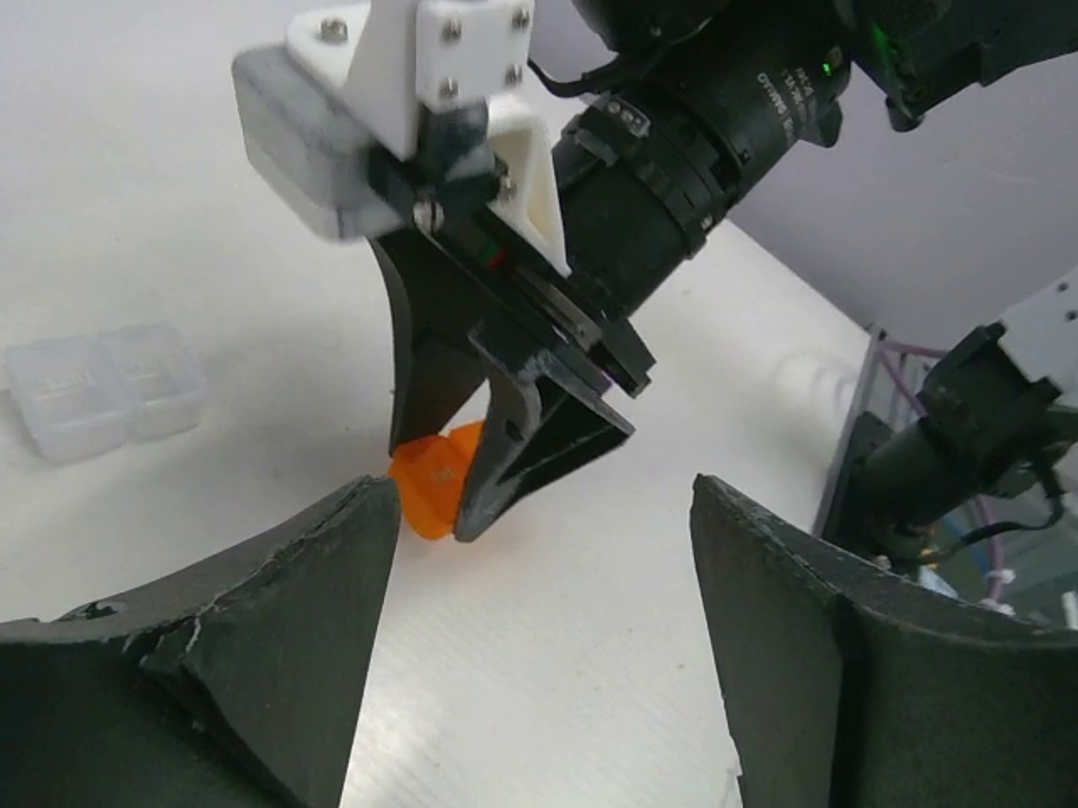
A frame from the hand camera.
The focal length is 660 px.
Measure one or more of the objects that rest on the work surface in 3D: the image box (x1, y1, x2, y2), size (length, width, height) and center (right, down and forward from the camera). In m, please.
clear plastic container: [5, 337, 133, 463]; [0.041, 0.029, 0.023]; [-0.171, 0.000, 0.238] m
clear plastic container: [99, 325, 209, 439]; [0.043, 0.026, 0.023]; [-0.152, -0.008, 0.259] m

